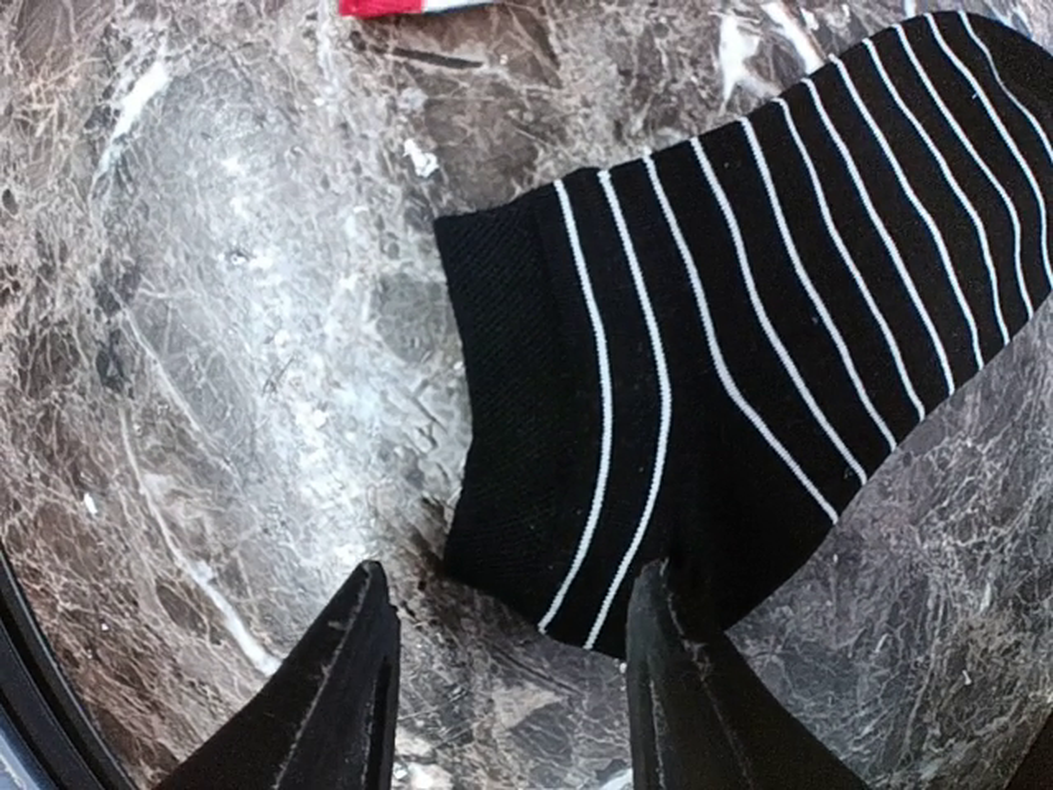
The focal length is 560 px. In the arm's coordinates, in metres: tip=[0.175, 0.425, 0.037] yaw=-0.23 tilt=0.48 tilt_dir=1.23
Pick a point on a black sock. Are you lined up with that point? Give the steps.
Black sock: pixel (703, 353)
Going straight down, the gripper lands at: (511, 541)
Offset right in the image ~ 0.034 m
Offset up in the image ~ 0.035 m
Image right, in the arm's axes = (cos(yaw), sin(yaw)) = (cos(-0.23), sin(-0.23)) = (0.974, -0.228)
Image up, in the arm's axes = (-sin(yaw), cos(yaw)) = (0.228, 0.974)
Move = offset right * image right + offset up * image up = 0.034 * (0.974, -0.228) + 0.035 * (0.228, 0.974) = (0.041, 0.026) m
Goal = tip + move = (0.175, 0.425) + (0.041, 0.026) = (0.216, 0.451) m
Distance to move = sqrt(0.041**2 + 0.026**2) = 0.049 m
Lined up (within 0.02 m)? 0.049 >= 0.02, so no
